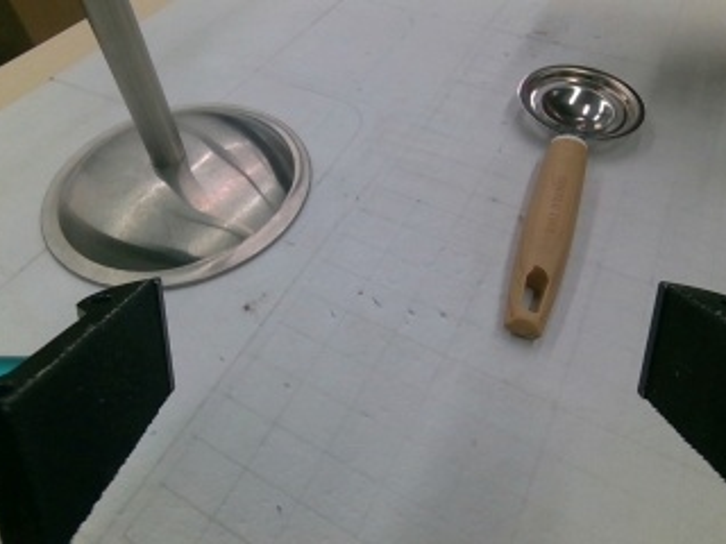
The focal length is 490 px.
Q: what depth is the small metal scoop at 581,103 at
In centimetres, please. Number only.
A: 31.1
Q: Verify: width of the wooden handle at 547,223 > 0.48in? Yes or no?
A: yes
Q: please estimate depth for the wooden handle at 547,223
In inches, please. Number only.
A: 9.4
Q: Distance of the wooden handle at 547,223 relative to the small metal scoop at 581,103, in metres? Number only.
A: 0.122
